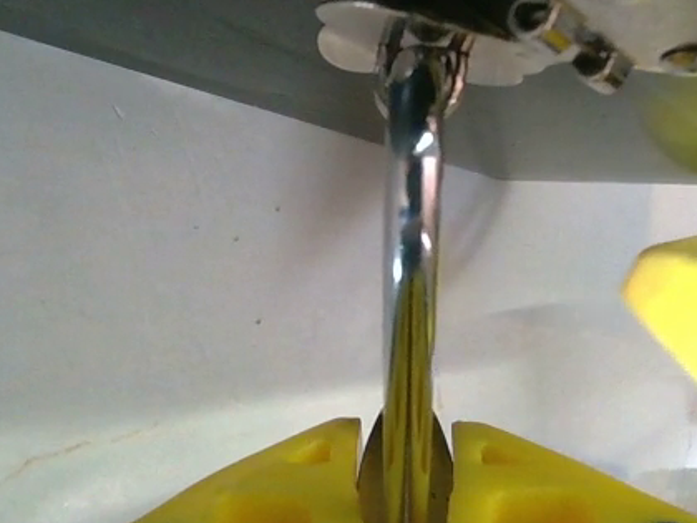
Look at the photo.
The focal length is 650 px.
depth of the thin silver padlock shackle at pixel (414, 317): 66 mm.
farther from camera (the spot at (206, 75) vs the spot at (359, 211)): The spot at (359, 211).
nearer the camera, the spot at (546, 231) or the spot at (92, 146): The spot at (92, 146).
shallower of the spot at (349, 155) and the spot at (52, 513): The spot at (52, 513).
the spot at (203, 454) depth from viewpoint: 115 mm.
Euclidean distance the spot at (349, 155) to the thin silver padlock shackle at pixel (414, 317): 72 mm.
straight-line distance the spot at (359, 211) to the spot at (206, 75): 50 mm.
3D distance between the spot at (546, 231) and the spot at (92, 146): 144 mm.
